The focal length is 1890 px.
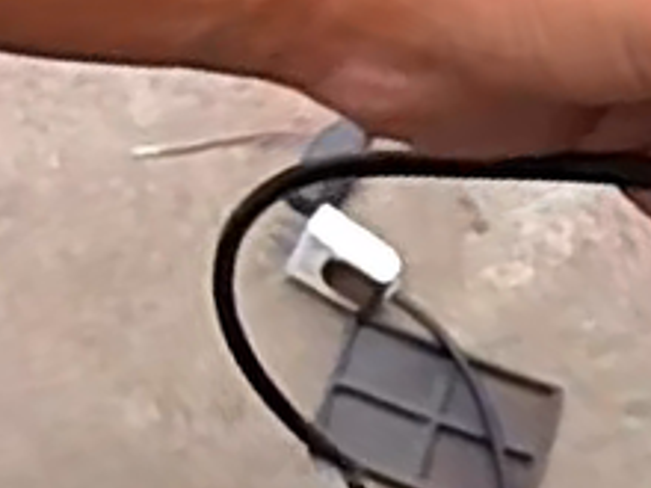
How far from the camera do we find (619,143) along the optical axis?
37.3 cm

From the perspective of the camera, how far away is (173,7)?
32.1cm

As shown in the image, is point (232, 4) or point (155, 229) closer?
point (232, 4)

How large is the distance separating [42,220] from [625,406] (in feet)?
0.841

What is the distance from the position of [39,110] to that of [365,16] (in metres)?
0.514

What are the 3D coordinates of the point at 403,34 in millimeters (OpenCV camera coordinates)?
(13, -36, 321)

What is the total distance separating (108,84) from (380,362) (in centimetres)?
17.2

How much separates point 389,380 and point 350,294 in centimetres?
3.9

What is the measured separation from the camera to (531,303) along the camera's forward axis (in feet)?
2.630

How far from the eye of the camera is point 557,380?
794mm

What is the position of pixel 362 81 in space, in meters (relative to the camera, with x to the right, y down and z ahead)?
(0.006, -0.029, 0.334)

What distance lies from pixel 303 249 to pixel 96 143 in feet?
0.343

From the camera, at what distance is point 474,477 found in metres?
0.773

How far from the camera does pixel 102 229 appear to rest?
798mm

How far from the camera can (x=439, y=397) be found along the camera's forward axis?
0.783 metres

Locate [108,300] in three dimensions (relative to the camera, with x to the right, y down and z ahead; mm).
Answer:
(-91, 24, 785)

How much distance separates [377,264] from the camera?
0.783 metres

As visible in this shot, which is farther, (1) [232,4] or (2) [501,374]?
(2) [501,374]

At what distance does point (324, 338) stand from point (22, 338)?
12.6 centimetres

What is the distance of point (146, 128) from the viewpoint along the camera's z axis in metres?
0.819
